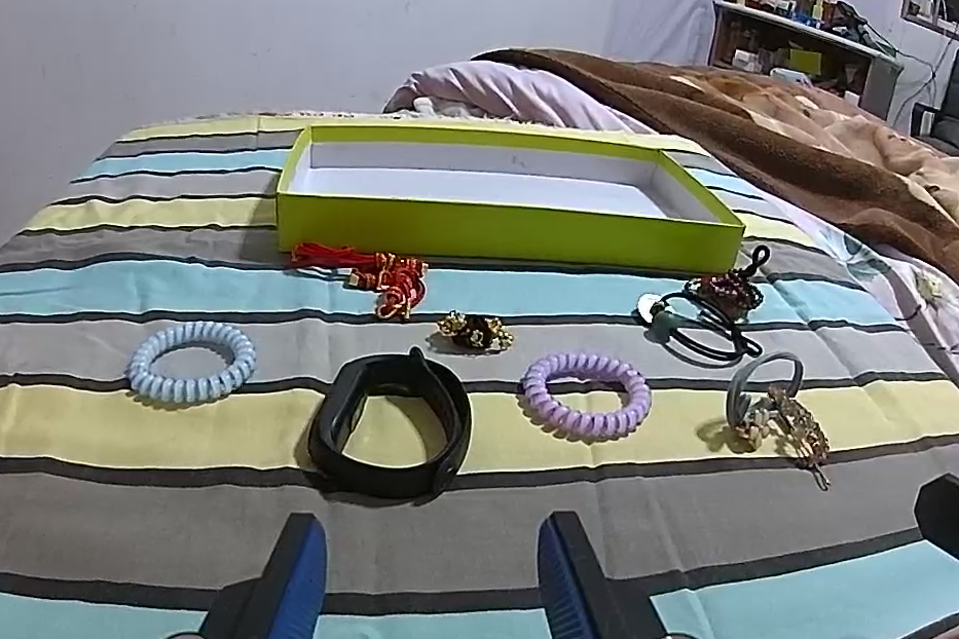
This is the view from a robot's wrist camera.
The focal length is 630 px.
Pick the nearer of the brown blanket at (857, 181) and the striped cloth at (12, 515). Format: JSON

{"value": "striped cloth"}

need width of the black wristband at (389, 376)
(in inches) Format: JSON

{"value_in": 2.1}

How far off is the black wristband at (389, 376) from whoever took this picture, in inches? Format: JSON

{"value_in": 9.8}

